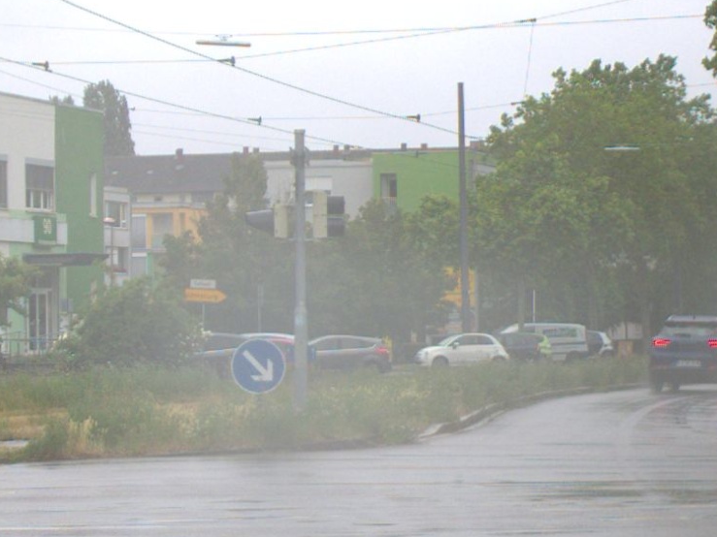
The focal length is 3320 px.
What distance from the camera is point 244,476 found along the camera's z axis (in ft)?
95.4

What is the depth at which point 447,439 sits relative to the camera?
3837 cm

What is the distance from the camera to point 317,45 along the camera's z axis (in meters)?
36.1

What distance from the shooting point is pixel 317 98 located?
118 ft
